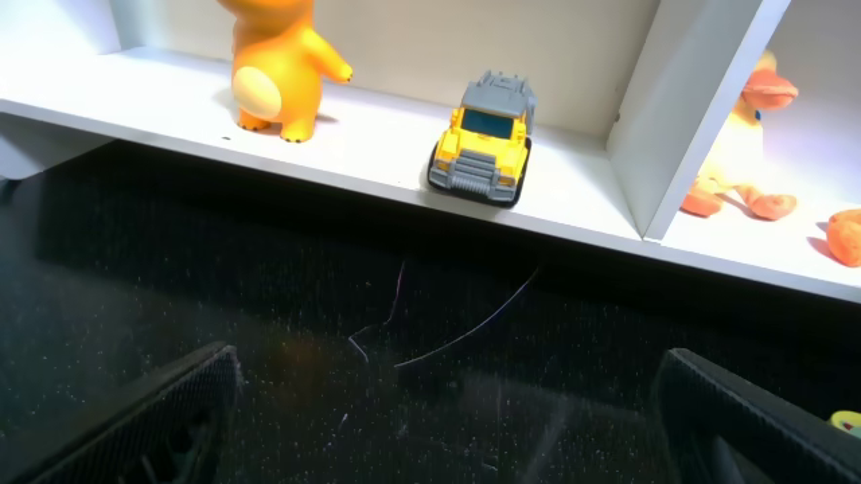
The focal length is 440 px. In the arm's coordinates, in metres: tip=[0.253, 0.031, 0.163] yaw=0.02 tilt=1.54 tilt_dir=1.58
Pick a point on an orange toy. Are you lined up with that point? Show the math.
Orange toy: pixel (283, 54)
Spot straight below the gripper: below the picture
Error right in the picture ≈ -0.119 m
Error up in the picture ≈ 0.255 m
Picture right, in the arm's axes = (cos(yaw), sin(yaw)) = (cos(0.02), sin(0.02)) = (1.000, 0.020)
Picture up, in the arm's axes = (-sin(yaw), cos(yaw)) = (-0.020, 1.000)
Move = error right × picture right + error up × picture up = -0.119 × (1.000, 0.020) + 0.255 × (-0.020, 1.000) = (-0.124, 0.253) m
Goal = tip + move = (0.253, 0.031) + (-0.124, 0.253) = (0.129, 0.284) m
Length of the move = √((-0.124)² + 0.253²) = 0.282 m
Lined up (within 0.02 m)? 0.282 ≥ 0.02, so no
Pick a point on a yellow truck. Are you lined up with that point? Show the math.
Yellow truck: pixel (479, 159)
Spot straight below the gripper: below the picture
Error right in the picture ≈ 0.023 m
Error up in the picture ≈ 0.188 m
Picture right, in the arm's axes = (cos(yaw), sin(yaw)) = (cos(0.02), sin(0.02)) = (1.000, 0.020)
Picture up, in the arm's axes = (-sin(yaw), cos(yaw)) = (-0.020, 1.000)
Move = error right × picture right + error up × picture up = 0.023 × (1.000, 0.020) + 0.188 × (-0.020, 1.000) = (0.019, 0.188) m
Goal = tip + move = (0.253, 0.031) + (0.019, 0.188) = (0.272, 0.219) m
Length of the move = √(0.019² + 0.188²) = 0.189 m
Lined up (within 0.02 m)? 0.189 ≥ 0.02, so no
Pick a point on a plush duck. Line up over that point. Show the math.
Plush duck: pixel (731, 172)
Spot straight below the gripper: below the picture
Error right in the picture ≈ 0.223 m
Error up in the picture ≈ 0.264 m
Picture right, in the arm's axes = (cos(yaw), sin(yaw)) = (cos(0.02), sin(0.02)) = (1.000, 0.020)
Picture up, in the arm's axes = (-sin(yaw), cos(yaw)) = (-0.020, 1.000)
Move = error right × picture right + error up × picture up = 0.223 × (1.000, 0.020) + 0.264 × (-0.020, 1.000) = (0.218, 0.268) m
Goal = tip + move = (0.253, 0.031) + (0.218, 0.268) = (0.471, 0.299) m
Length of the move = √(0.218² + 0.268²) = 0.345 m
Lined up before the move (within 0.02 m)? 0.345 ≥ 0.02, so no
